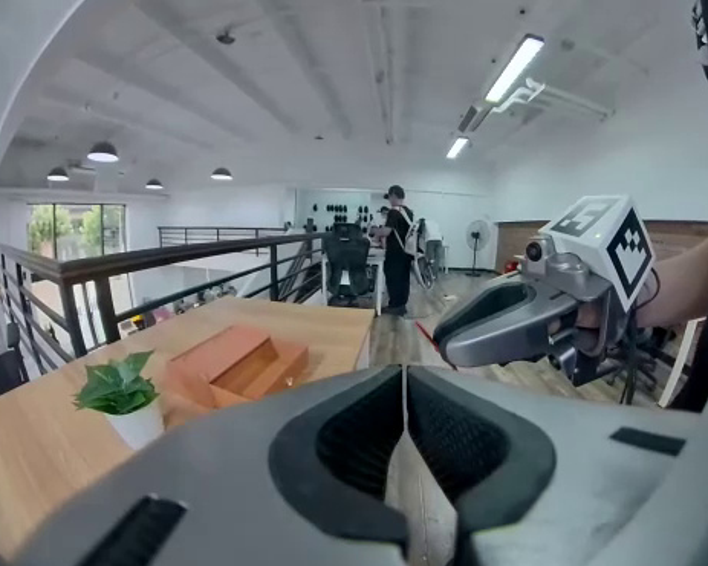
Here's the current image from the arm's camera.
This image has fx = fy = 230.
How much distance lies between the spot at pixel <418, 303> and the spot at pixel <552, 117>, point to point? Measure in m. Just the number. 3.88
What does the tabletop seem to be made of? The tabletop seems to be made of wood.
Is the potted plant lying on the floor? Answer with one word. No
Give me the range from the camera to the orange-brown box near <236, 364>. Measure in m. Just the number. 0.55
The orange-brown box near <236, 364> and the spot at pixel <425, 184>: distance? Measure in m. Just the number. 5.73
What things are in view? In view are a potted plant, an orange-brown box, a table, a dark railing, grey grippers, a marker cube, people, an office chair, a standing fan and ceiling lights.
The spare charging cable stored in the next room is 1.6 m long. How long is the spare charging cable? The spare charging cable is 1.6 m long.
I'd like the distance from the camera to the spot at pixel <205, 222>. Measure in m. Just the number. 6.07
